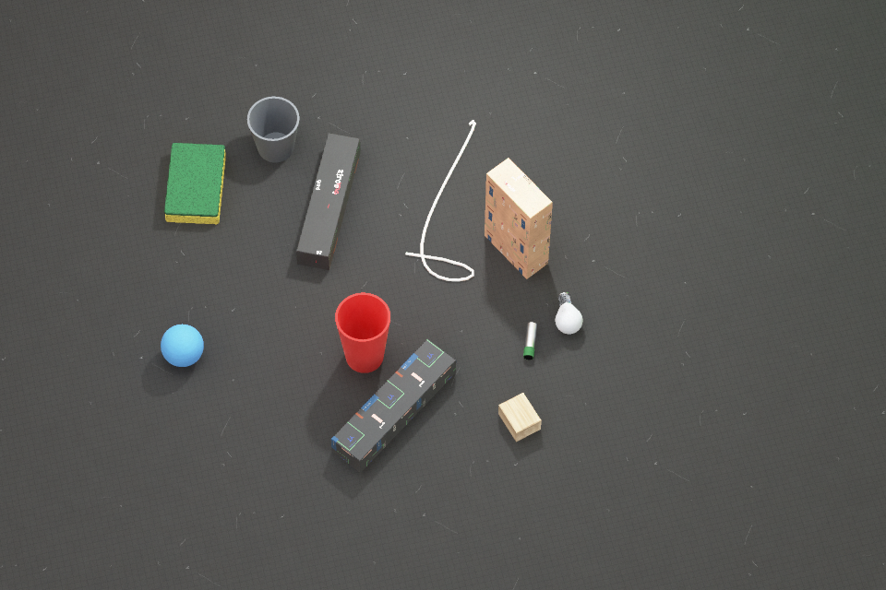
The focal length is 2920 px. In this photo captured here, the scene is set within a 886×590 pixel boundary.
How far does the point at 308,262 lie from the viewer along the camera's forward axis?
394.1 cm

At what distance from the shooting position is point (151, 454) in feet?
12.525

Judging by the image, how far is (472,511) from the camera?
3781 mm

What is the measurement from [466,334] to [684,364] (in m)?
0.293

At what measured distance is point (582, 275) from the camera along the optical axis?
3948mm

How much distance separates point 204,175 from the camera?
3989mm

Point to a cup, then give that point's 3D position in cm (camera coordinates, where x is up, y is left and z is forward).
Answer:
[273, 127], at (23.2, 23.4, 404.1)

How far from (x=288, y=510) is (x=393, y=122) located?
1.987 ft

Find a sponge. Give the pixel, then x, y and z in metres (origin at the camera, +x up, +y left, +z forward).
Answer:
(195, 183), at (0.152, 0.338, 3.983)

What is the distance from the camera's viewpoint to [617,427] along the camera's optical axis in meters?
3.839

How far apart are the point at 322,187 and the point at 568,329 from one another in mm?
393

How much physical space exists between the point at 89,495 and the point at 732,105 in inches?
41.36

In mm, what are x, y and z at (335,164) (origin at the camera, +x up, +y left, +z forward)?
(178, 147, 3985)

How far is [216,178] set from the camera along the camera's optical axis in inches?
156.97

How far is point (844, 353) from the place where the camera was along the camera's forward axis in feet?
12.770

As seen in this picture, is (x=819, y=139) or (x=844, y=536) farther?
(x=819, y=139)

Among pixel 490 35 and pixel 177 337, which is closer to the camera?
pixel 177 337

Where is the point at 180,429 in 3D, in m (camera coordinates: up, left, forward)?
(-0.176, 0.345, 3.836)
